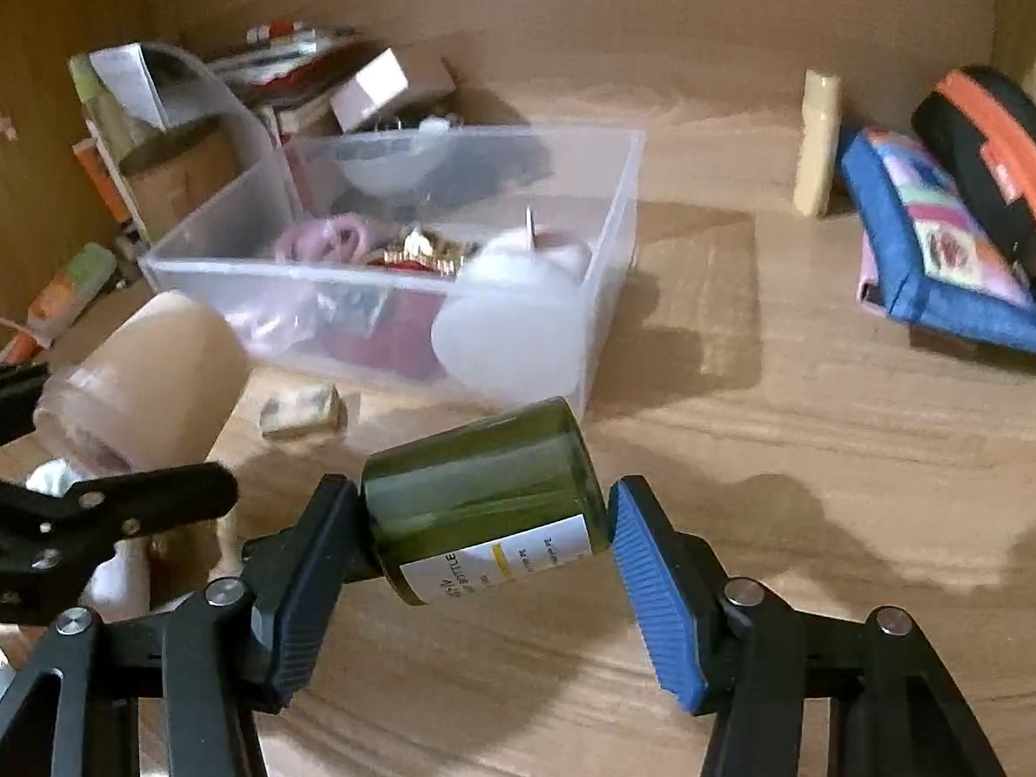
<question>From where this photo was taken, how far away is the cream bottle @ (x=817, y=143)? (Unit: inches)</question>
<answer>approximately 10.9 in</answer>
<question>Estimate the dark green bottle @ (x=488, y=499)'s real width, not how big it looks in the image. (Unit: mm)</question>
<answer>approximately 51 mm</answer>
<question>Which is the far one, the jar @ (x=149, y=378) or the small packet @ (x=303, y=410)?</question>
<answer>the small packet</answer>
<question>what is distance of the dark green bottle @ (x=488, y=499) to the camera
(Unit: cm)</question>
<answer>approximately 11.0 cm</answer>
